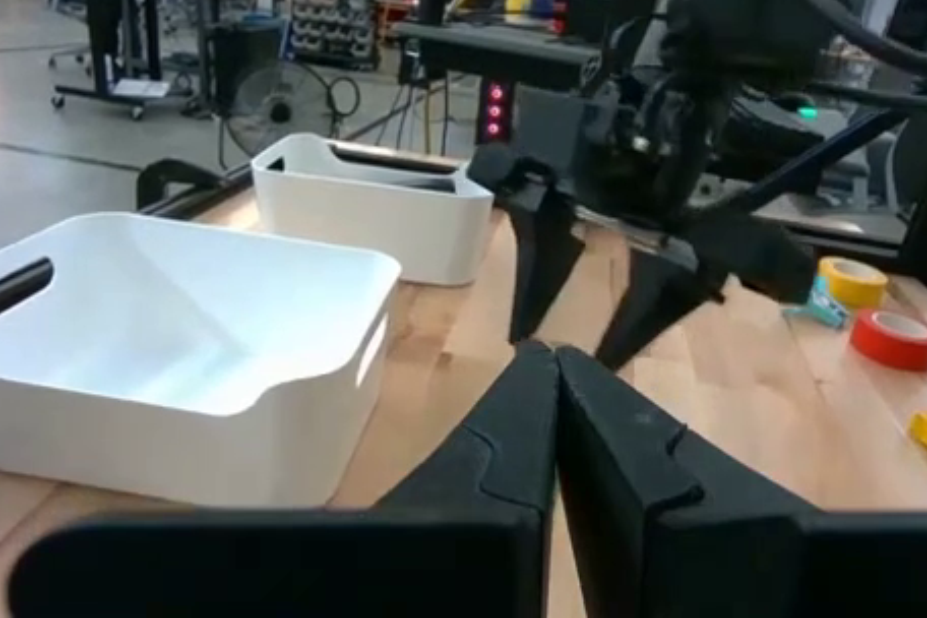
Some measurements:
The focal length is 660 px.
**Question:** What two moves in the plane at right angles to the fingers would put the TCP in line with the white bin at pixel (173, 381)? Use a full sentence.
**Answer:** In the wrist camera view, aligning the jaws with the white bin at pixel (173, 381) takes a move of 19.4 cm to the left and 13.8 cm down.

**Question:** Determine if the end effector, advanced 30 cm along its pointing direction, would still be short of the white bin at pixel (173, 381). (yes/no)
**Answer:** No

